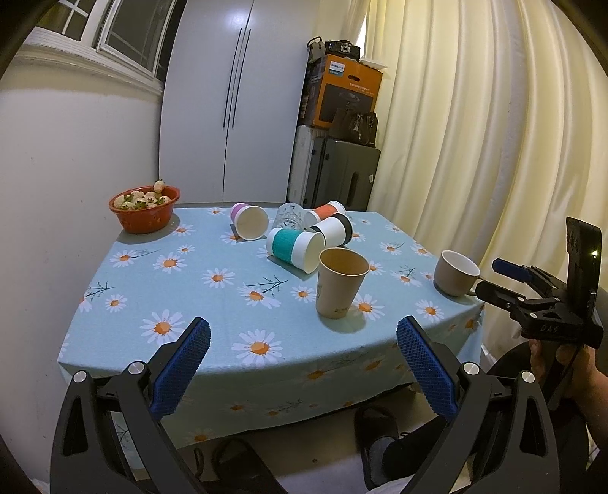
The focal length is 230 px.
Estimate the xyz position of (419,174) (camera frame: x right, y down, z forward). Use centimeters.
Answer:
(62.9, -43.7, 112.9)

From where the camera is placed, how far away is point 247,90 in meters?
1.316

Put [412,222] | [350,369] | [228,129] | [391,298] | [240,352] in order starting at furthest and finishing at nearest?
[228,129]
[412,222]
[391,298]
[350,369]
[240,352]

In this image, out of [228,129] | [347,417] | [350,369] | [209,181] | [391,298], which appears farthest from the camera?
[209,181]

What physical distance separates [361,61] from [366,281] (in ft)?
5.096

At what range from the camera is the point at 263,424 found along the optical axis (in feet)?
1.125

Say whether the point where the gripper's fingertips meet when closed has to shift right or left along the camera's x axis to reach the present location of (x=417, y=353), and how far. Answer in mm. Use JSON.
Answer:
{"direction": "right", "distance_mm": 49}

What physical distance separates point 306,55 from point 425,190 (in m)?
1.300

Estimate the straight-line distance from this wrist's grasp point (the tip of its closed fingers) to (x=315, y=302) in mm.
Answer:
234

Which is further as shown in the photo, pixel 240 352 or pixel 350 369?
pixel 350 369

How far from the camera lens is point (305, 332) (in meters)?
0.304

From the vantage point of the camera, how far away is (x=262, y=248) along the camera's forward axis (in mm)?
477

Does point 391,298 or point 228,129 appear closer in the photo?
point 391,298

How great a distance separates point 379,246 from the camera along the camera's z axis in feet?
1.903

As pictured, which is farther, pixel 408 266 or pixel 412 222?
pixel 412 222

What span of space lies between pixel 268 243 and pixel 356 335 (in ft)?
0.760

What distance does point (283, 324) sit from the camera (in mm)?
311

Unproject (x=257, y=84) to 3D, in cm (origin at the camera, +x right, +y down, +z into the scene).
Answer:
(-33.8, -119.0, 131.3)

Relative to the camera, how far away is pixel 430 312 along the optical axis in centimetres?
37.4

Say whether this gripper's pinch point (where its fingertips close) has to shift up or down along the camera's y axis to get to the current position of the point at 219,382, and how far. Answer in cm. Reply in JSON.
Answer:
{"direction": "down", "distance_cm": 11.6}

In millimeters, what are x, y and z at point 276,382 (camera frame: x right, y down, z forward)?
(-36, 164, 268)

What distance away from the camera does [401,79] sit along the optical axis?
3.460 ft

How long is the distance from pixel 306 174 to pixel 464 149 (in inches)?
42.01

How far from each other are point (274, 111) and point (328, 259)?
1556 mm

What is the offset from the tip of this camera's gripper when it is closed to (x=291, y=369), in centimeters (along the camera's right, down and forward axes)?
(-1.7, 10.6, 13.1)

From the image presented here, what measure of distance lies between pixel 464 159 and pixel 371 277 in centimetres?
87.7

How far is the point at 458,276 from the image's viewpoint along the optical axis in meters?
0.390
